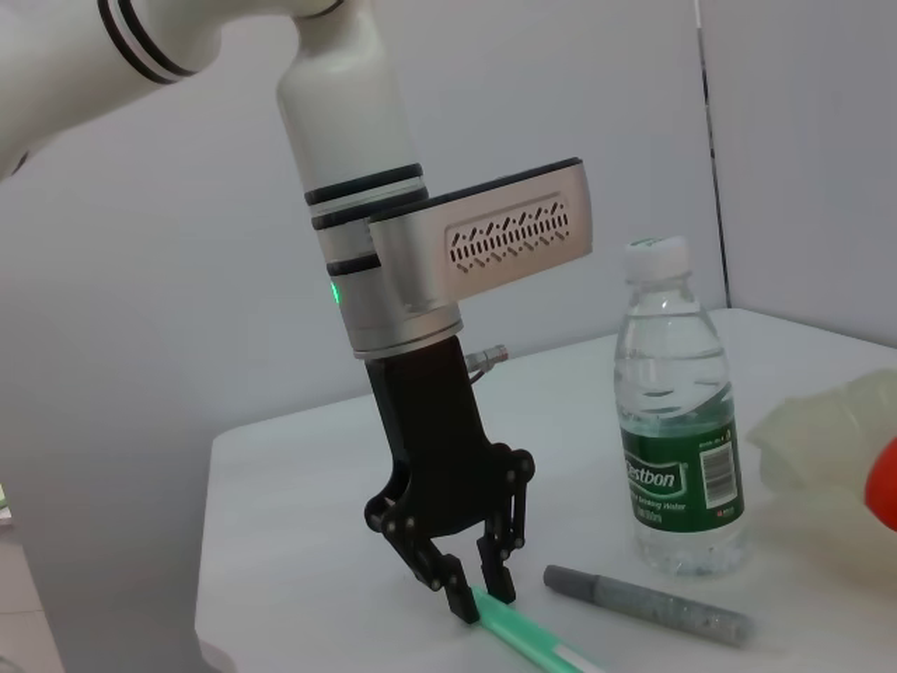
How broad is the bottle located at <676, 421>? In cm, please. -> Best guess: 6.1 cm.
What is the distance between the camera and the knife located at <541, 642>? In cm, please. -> Around 40.4 cm.
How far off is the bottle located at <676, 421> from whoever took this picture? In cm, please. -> It's roughly 43.8 cm from the lens.
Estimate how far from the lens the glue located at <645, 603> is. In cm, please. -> About 42.1 cm.
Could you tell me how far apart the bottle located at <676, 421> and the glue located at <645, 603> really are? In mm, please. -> 92 mm or so.
